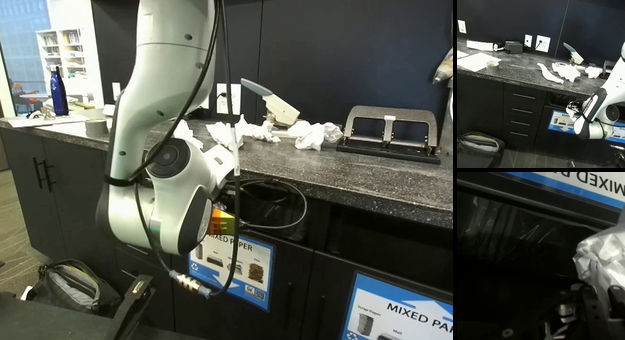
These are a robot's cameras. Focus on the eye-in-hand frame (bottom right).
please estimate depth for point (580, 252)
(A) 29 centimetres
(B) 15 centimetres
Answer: (B)
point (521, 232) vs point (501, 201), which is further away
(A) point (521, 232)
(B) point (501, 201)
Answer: (A)
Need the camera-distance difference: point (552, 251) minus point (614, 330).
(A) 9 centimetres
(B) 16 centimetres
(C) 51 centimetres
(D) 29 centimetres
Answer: (C)
